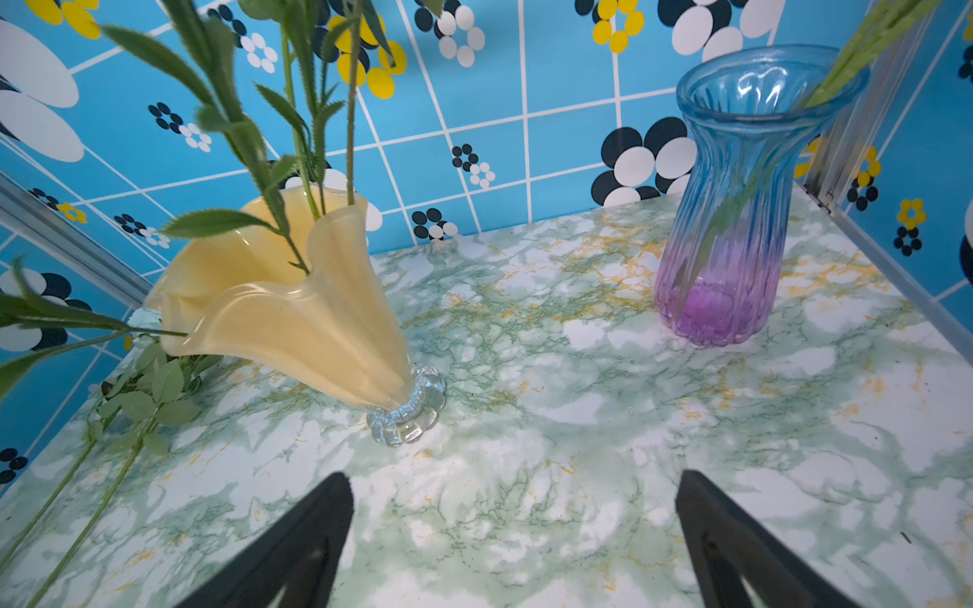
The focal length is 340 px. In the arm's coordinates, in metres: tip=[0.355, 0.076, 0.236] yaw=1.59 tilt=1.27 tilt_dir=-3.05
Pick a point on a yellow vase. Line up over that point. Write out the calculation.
Yellow vase: at (315, 326)
Spot straight below the gripper: (574, 602)
Gap right in the image: about -0.139 m
Gap up in the image: about 0.115 m
Image right, in the arm's axes = (cos(yaw), sin(yaw)) = (cos(1.59), sin(1.59)) = (-0.019, 1.000)
Image up, in the arm's axes = (-sin(yaw), cos(yaw)) = (-1.000, -0.019)
Move = gap right * image right + gap up * image up = -0.139 * (-0.019, 1.000) + 0.115 * (-1.000, -0.019) = (-0.112, -0.141) m
New position = tip + move = (0.355, 0.076) + (-0.112, -0.141) = (0.243, -0.065) m
Distance to move = sqrt((-0.112)^2 + (-0.141)^2) = 0.180 m
Lined up to begin with (within 0.02 m)? 0.180 >= 0.02, so no
